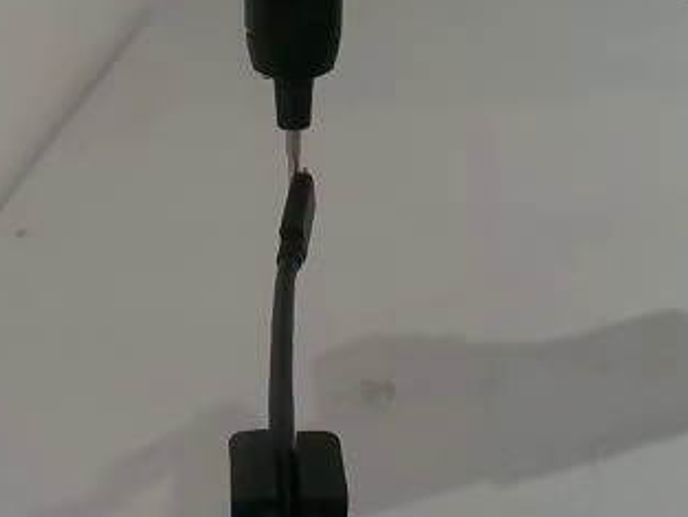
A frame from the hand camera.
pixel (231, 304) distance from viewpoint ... 0.455 meters
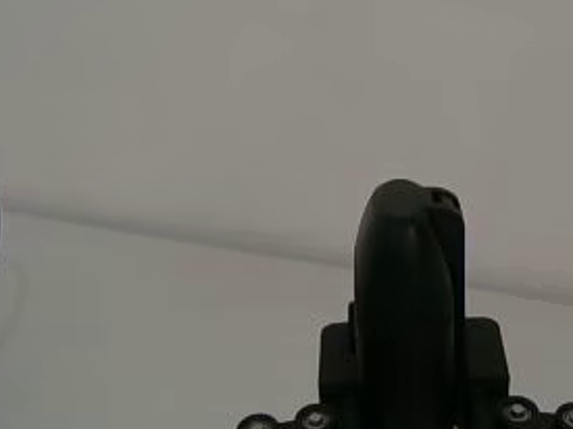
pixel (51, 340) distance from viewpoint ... 0.418 meters
